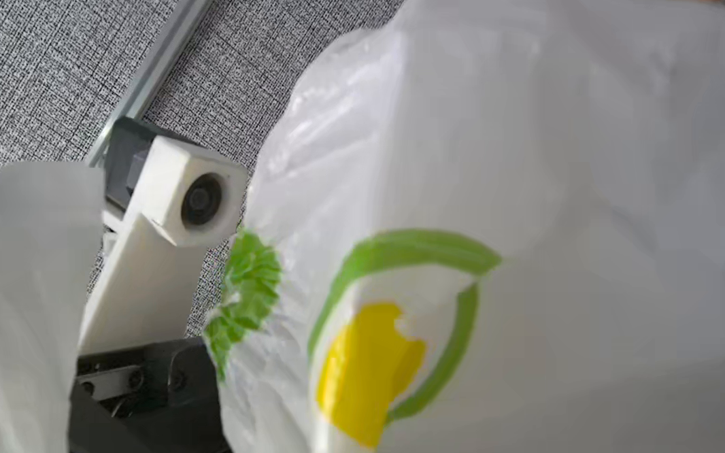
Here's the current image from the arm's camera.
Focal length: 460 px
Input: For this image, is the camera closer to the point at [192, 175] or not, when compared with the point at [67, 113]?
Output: Yes.
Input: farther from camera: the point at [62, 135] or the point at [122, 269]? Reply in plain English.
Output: Farther: the point at [62, 135]
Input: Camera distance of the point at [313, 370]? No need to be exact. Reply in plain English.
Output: 7 centimeters from the camera.
